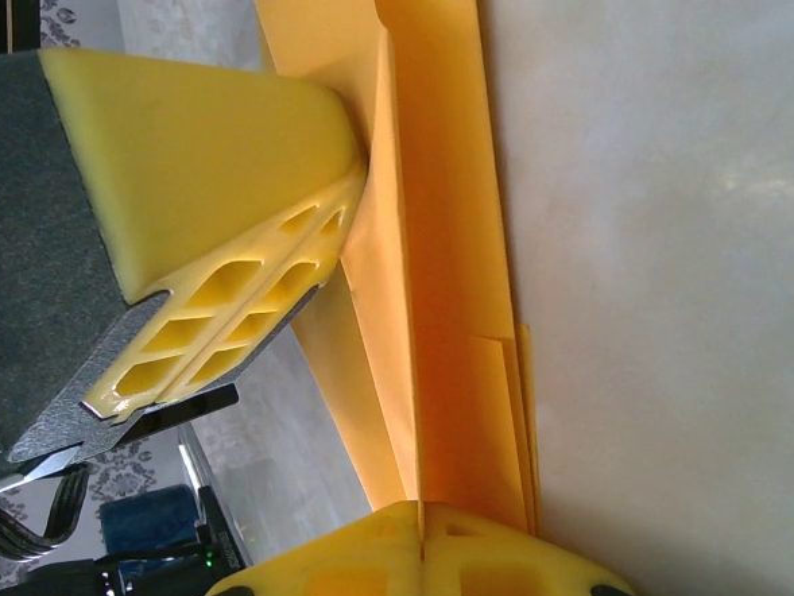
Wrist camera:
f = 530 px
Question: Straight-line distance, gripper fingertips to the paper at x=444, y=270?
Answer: The paper at x=444, y=270 is located 0.046 meters from the end effector's fingertips.

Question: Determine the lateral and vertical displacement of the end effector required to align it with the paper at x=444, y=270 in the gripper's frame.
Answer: The sideways and vertical offset from the gripper's axis to the paper at x=444, y=270 is 0.004 meters to the right and 0.046 meters up.

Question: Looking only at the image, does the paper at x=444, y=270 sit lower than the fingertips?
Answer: No.

